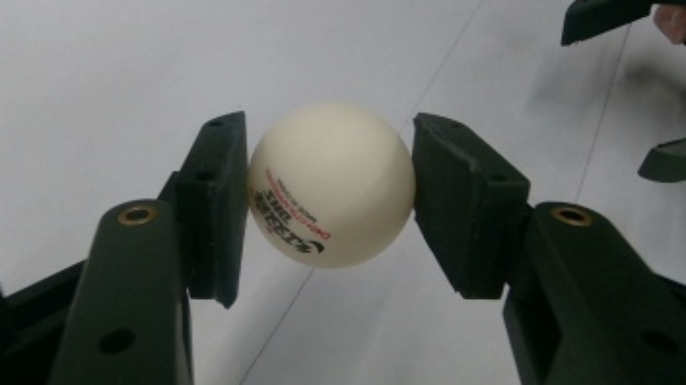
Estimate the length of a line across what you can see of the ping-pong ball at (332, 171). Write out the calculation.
Actual size ~ 3.6 cm
Edge pixels: (332, 104), (332, 267)
Apparent size = 267 - 104 = 163 px
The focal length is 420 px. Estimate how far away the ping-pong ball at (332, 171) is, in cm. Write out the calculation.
Distance = focal length * actual size / apparent size = 420 * 3.6 / 163 = 9.3 cm
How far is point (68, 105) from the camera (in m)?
0.185
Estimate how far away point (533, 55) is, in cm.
25.8
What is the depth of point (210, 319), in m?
0.153
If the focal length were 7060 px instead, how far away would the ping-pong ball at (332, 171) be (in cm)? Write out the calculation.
Distance = focal length * actual size / apparent size = 7060 * 3.6 / 163 = 155.9 cm
